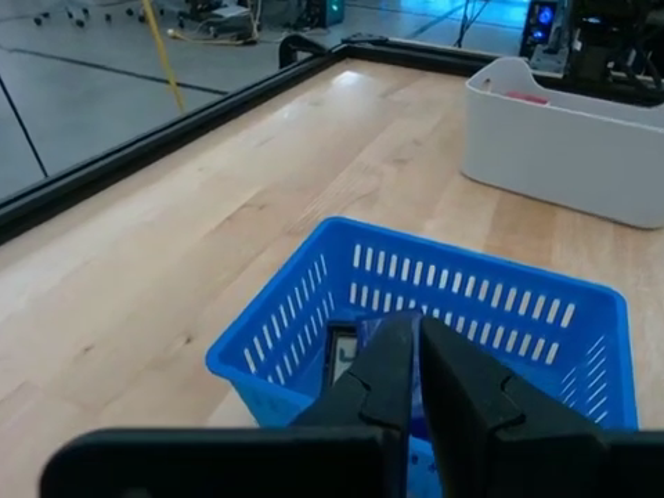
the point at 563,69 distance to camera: 62.9 cm
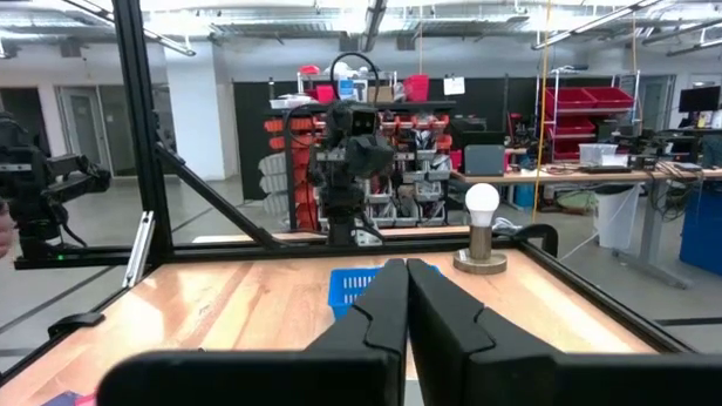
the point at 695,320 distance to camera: 194.6 cm
